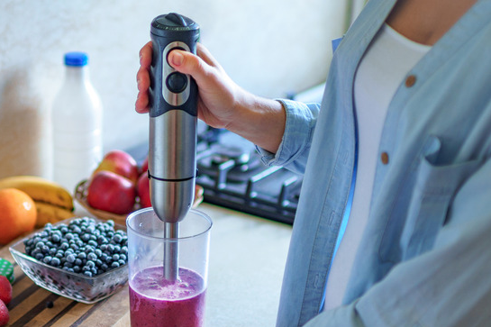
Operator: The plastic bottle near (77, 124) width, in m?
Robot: 0.080 m
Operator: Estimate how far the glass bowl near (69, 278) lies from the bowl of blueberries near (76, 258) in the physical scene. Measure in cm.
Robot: 2.8 cm
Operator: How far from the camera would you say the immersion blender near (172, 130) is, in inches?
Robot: 41.9 in
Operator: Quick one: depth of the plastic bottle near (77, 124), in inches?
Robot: 63.0 in
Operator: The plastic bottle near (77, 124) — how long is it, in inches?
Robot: 9.0 in
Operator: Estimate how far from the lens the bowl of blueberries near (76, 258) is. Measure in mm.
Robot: 1264 mm
